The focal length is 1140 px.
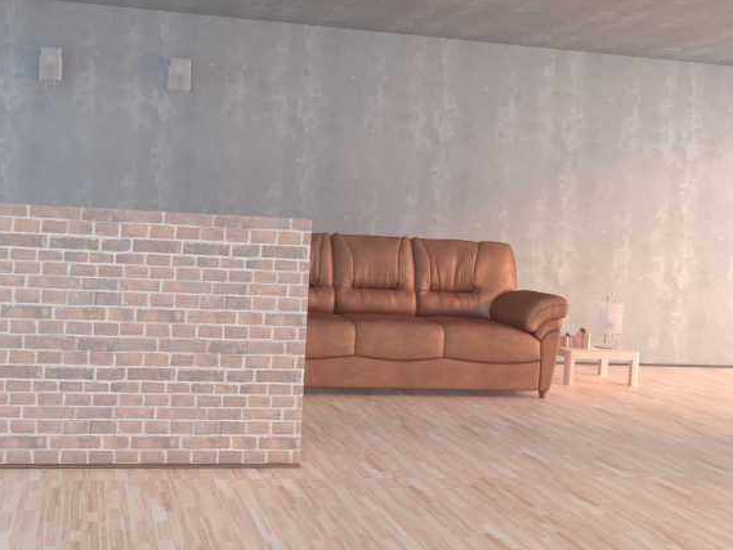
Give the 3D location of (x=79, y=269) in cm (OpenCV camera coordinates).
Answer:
(-115, -2, 460)

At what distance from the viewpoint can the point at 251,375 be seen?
479 cm

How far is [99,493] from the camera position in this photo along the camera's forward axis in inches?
168

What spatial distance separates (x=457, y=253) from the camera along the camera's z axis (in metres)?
7.79

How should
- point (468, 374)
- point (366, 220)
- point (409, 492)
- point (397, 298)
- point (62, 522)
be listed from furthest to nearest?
point (366, 220) > point (397, 298) > point (468, 374) > point (409, 492) > point (62, 522)

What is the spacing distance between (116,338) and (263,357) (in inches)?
23.9

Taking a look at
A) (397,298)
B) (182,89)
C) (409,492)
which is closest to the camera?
(409,492)

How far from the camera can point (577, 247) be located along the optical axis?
9046 millimetres

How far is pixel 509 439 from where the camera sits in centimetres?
574

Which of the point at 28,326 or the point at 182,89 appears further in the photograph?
the point at 182,89

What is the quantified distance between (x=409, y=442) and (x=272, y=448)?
3.07 ft

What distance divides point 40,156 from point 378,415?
3.35m

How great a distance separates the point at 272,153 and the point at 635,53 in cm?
295

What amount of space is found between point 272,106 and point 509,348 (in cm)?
267

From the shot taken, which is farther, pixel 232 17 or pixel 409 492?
pixel 232 17

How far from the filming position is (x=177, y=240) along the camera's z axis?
4.68m

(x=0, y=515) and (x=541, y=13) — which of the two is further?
(x=541, y=13)

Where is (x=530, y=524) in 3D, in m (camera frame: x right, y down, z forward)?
(0.59, 0.90, 4.12)

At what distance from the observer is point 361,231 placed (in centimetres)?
862

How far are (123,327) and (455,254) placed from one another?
11.6ft

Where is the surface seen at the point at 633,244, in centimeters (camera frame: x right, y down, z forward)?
(214, -25, 915)

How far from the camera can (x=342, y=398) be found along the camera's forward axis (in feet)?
22.2

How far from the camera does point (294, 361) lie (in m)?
4.83
